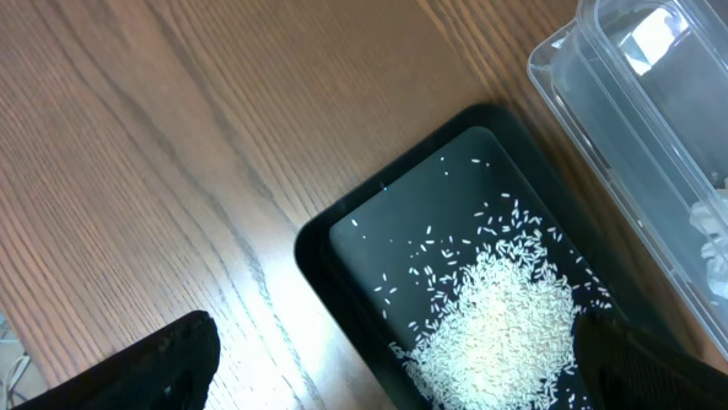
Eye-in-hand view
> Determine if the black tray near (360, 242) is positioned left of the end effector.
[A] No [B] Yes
B
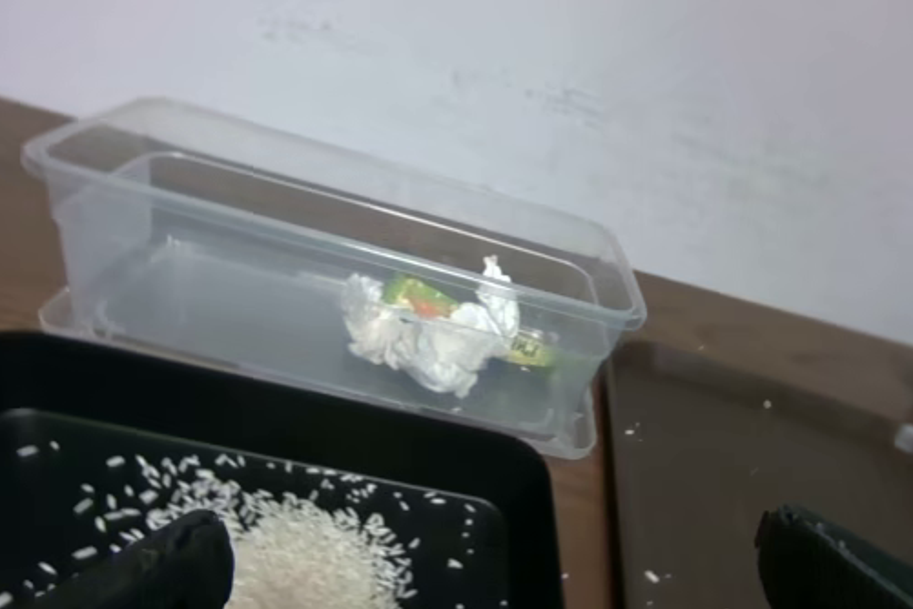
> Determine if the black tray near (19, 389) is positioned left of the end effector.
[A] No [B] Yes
B
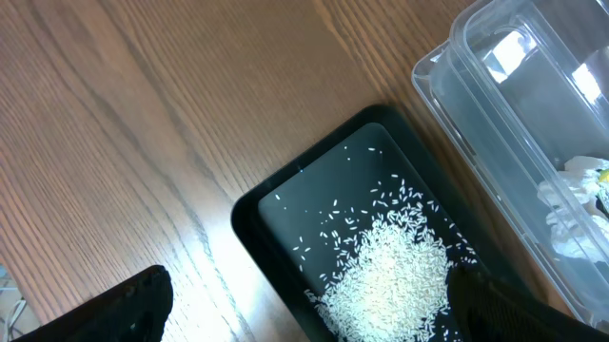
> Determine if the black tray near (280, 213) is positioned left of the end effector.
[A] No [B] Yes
B
